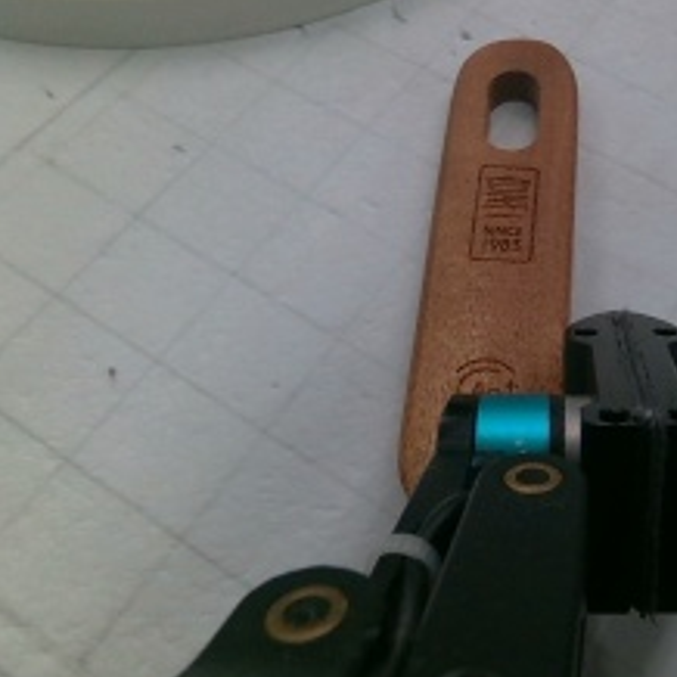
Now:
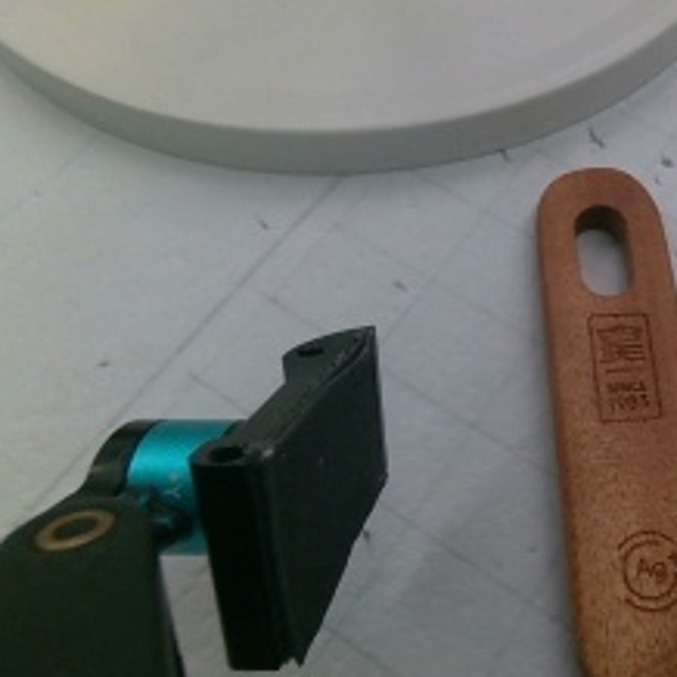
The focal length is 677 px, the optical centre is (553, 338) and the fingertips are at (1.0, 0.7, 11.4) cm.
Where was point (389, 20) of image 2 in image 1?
out of view
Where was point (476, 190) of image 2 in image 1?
[269, 63]
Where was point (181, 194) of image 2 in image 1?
out of view
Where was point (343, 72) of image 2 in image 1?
out of view
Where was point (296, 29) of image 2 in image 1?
out of view
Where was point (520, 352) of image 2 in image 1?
[290, 207]
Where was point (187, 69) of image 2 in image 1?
out of view
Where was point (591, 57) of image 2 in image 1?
out of view
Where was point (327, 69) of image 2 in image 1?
out of view
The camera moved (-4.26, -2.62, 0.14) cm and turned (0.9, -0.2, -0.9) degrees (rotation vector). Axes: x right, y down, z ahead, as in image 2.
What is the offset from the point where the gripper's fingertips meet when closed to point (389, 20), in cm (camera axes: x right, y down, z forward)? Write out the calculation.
Same point in image 1: out of view, so can't triangulate
Depth ≈ 14.6 cm
Right of the camera = (x - centre x) × depth / focal length = (389 - 553) × 14.6 / 677 = -3.5 cm
Down from the camera = (y - centre y) × depth / focal length = (20 - 338) × 14.6 / 677 = -6.9 cm
From the fingertips = (right, down, depth) - fingertips = (-3.5, -6.9, 14.6) - (1.0, 0.7, 11.4) = (-4.5, -7.6, 3.2) cm
If I closed now, would that point be between the fingertips? no
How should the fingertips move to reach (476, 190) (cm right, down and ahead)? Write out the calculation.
Same point in image 1: (269, 63)
Lens distortion: small
Corrected for the turn = (269, 63) rotated by (-0.9, 0.2, 0.9) degrees = (278, 71)
Disparity in x = 278 - 476 = -198 px
Pixels from centre = 278 - 553 = -275 px
Depth = (focal length × move right - pixels from centre × move ahead) / disparity = (677 × (-4.26) - (-275) × 0.14) / (-198) = (-2884.02 - (-38.5)) / (-198) = -2845.52 / (-198) = 14.4 cm
Right of the camera = (x - centre x) × depth / focal length = (476 - 553) × 14.4 / 677 = -1.6 cm
Down from the camera = (y - centre y) × depth / focal length = (190 - 338) × 14.4 / 677 = -3.1 cm
From the fingertips = (right, down, depth) - fingertips = (-1.6, -3.1, 14.4) - (1.0, 0.7, 11.4) = (-2.6, -3.8, 3.0) cm
If I closed now, would that point be between the fingertips? no
